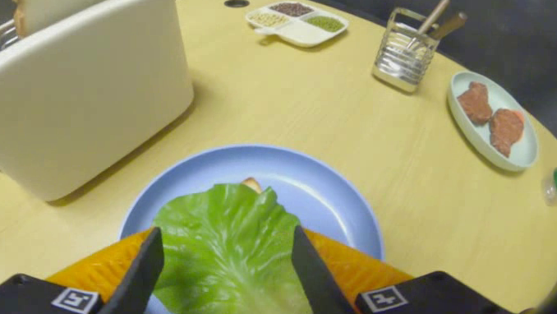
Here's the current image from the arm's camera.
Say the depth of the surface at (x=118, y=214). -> Depth: 21.5 centimetres.
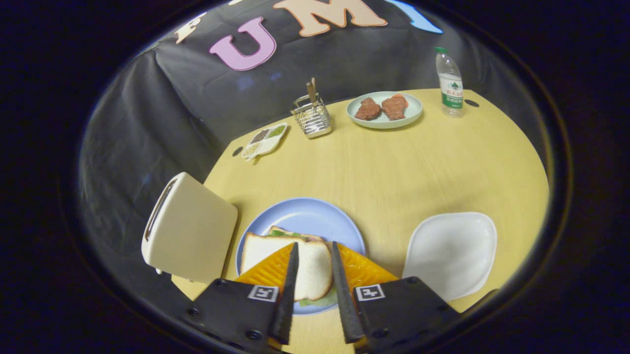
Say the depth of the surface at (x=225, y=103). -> Depth: 58.5 centimetres.
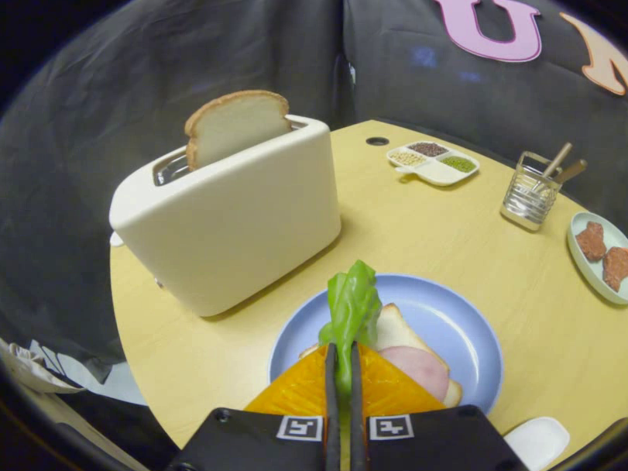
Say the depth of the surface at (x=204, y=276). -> Depth: 21.4 centimetres.
